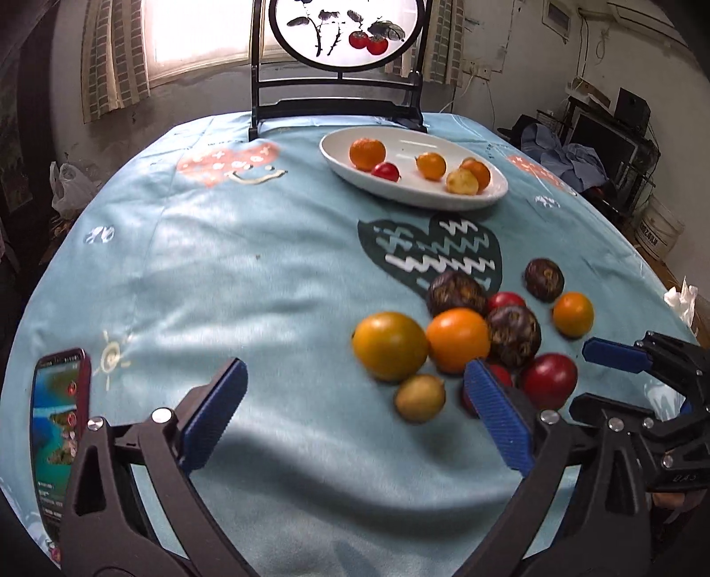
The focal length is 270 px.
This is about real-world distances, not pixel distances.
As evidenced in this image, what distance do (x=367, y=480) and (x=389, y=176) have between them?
272mm

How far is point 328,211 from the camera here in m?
0.257

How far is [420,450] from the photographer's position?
0.121 metres

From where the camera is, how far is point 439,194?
0.785ft

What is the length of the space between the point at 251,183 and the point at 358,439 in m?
0.290

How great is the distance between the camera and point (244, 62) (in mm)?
758

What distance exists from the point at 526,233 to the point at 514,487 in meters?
0.274

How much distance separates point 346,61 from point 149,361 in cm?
57.9

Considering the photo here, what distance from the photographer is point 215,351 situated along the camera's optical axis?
15.1 centimetres

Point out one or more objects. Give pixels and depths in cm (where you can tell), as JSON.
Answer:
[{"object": "red-cased smartphone", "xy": [58, 426]}, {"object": "plate", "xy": [496, 195], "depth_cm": 26.2}]

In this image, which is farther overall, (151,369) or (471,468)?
(151,369)

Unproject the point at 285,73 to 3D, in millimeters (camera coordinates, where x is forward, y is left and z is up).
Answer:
(847, 281, 850)

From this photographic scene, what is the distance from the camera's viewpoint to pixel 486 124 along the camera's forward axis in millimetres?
1162

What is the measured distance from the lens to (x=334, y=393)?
14.2 centimetres

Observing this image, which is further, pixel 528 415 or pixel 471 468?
pixel 471 468

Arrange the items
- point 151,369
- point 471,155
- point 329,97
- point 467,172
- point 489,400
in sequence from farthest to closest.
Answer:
point 329,97
point 471,155
point 467,172
point 151,369
point 489,400

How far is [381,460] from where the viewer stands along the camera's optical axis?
0.116 meters

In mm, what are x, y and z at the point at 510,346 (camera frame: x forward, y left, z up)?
(142, -94, -39)
